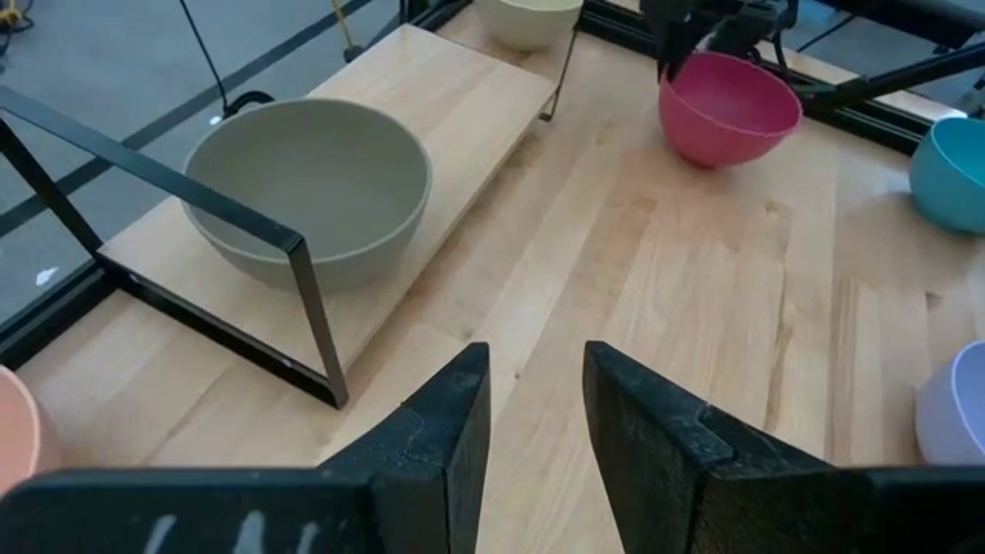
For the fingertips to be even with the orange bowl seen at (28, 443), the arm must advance 4 inches.
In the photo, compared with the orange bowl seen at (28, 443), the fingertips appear higher.
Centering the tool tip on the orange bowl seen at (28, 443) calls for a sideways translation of 10 inches left.
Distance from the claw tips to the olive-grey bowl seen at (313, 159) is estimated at 12 inches.
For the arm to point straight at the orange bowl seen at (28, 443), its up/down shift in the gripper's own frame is 4 inches down.
